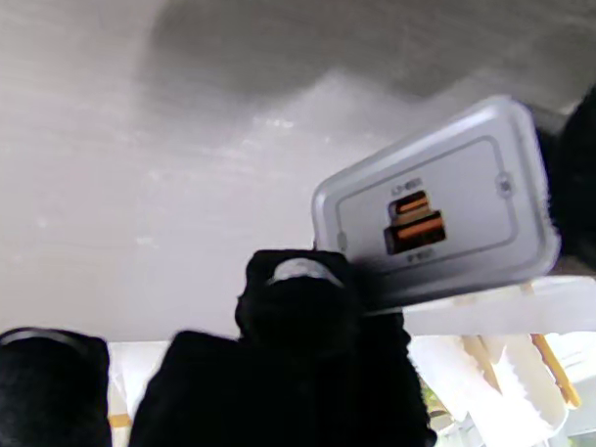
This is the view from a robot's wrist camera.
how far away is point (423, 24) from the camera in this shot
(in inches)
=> 4.7
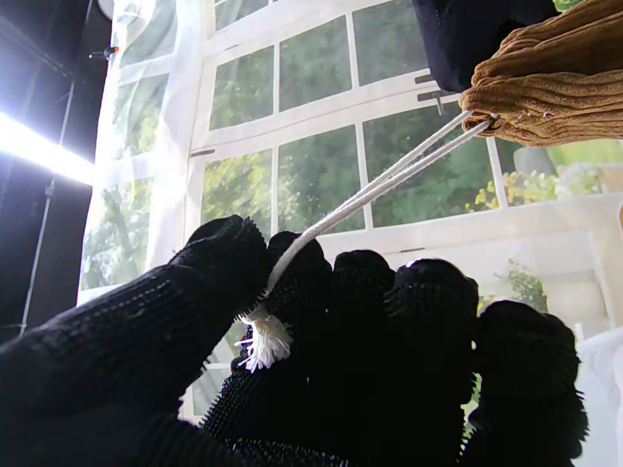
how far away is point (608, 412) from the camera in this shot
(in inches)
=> 16.8
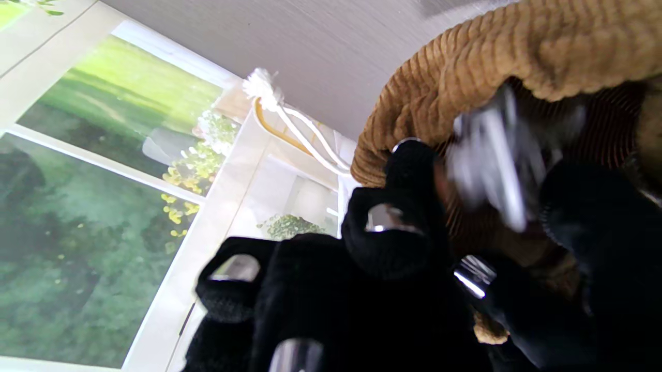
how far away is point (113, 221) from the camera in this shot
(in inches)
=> 13.3
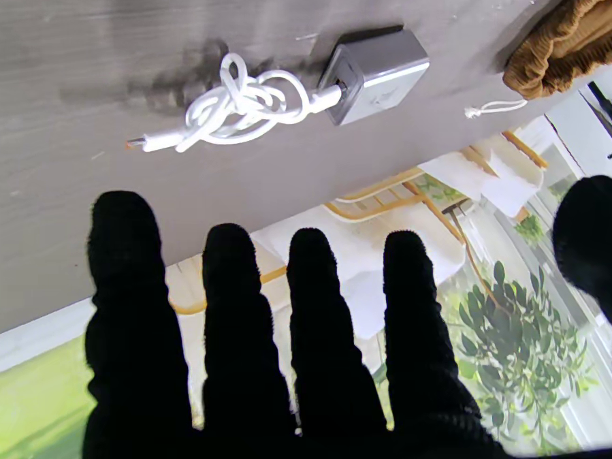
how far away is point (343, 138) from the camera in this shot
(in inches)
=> 13.9
